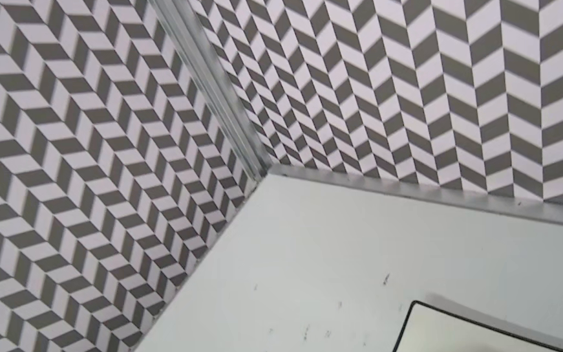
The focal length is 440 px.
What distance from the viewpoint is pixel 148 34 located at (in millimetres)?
532

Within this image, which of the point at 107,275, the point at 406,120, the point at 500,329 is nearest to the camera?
the point at 500,329

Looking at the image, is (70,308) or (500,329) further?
(70,308)

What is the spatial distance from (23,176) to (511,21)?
469 millimetres

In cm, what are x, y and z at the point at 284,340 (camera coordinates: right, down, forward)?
(0.0, 15.2, 42.5)

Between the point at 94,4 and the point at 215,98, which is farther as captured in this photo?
the point at 215,98

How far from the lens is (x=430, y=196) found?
49.0cm

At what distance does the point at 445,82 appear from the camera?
0.402m

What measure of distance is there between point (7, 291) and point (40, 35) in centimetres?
26.8

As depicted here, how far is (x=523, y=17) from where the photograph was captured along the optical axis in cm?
33.6

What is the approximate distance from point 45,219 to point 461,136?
0.448 m

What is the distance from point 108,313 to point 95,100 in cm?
26.6

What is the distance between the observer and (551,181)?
1.352 ft

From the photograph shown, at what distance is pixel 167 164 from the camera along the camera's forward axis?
0.592 m

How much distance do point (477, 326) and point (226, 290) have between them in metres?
0.253

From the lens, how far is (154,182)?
0.581 m

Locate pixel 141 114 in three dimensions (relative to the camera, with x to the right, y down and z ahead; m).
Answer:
(-0.183, -0.074, 0.546)

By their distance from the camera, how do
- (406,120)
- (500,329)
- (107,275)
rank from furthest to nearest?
(107,275) → (406,120) → (500,329)

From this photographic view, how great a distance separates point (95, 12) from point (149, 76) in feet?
0.319

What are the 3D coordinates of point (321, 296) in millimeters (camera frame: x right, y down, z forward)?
(38, 115, 448)

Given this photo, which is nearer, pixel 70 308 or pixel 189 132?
pixel 70 308

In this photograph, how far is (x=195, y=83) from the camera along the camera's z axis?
59.0cm

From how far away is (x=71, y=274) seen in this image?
506 mm
